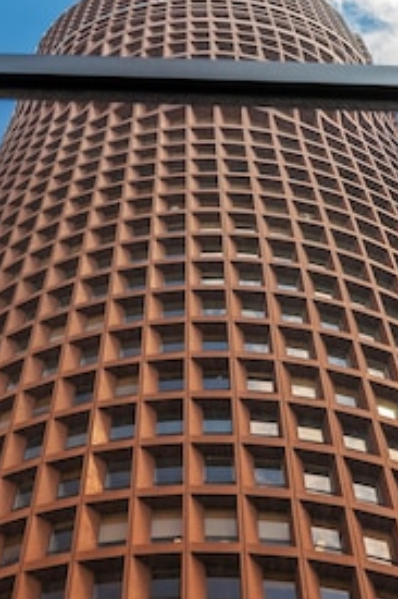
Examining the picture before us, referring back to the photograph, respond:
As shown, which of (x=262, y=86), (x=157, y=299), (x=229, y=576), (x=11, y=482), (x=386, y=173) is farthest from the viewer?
(x=386, y=173)

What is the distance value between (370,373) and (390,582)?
9.15 meters

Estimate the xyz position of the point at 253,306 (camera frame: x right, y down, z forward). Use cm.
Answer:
(214, 25, 3222)

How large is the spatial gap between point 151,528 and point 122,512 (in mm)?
1195

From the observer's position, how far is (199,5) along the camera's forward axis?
53.5 meters

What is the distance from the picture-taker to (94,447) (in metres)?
26.4

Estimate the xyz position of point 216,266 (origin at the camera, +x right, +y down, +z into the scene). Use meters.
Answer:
(0.73, -1.37, 34.16)

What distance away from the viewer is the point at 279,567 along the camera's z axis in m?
22.3

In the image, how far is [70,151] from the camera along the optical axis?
46.4 metres

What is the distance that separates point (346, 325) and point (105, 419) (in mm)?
10454

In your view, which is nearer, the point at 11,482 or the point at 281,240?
the point at 11,482

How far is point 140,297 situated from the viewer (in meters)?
32.9

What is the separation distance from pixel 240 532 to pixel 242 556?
90 centimetres

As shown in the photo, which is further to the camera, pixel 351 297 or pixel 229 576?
pixel 351 297

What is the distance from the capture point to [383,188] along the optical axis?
1711 inches

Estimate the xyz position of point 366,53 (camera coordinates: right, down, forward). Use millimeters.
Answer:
(563, -826, 2722)

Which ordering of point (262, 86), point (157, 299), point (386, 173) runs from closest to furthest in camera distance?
point (262, 86), point (157, 299), point (386, 173)

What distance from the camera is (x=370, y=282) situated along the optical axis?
34996 millimetres

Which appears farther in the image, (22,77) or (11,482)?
(11,482)

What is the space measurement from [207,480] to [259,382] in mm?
4883

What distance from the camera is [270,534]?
2360 cm

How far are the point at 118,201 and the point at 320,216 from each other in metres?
9.70

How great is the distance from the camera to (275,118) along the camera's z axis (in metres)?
39.8
